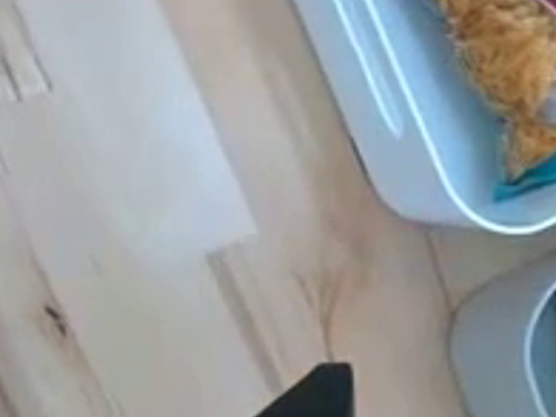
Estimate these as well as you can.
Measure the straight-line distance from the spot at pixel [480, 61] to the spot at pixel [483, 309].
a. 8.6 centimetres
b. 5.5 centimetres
a
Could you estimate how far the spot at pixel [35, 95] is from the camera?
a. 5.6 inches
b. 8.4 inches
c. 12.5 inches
c
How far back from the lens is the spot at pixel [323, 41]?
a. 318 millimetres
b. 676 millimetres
a
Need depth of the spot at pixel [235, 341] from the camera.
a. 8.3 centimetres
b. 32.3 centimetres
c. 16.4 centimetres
b
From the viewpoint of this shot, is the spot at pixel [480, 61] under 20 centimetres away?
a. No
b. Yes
a
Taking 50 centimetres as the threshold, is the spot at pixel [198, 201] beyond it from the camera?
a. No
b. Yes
a
